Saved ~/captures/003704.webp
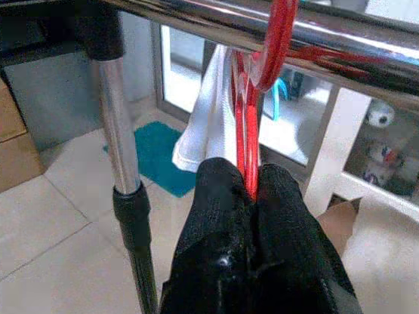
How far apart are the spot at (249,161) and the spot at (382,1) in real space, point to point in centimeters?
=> 51.8 cm
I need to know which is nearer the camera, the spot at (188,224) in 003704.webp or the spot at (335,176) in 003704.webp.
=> the spot at (188,224) in 003704.webp
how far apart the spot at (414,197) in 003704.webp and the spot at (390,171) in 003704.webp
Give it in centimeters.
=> 7.2 cm
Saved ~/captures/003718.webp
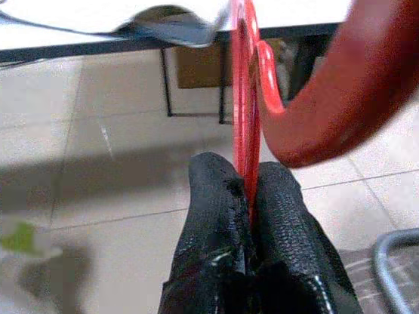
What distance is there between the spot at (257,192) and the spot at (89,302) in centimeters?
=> 90.0 cm
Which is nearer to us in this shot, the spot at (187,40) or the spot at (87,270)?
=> the spot at (187,40)
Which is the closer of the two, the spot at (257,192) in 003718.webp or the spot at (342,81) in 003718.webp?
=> the spot at (342,81) in 003718.webp
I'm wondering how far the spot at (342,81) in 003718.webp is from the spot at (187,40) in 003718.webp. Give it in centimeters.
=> 33.5 cm
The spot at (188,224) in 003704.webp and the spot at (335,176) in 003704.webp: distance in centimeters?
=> 70.1 cm
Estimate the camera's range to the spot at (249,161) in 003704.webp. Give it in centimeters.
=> 8.6 cm
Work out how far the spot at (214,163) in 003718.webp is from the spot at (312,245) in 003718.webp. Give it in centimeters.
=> 3.3 cm
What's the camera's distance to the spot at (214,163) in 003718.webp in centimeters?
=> 8.1 cm
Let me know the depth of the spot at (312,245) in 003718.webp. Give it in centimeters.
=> 6.0 cm
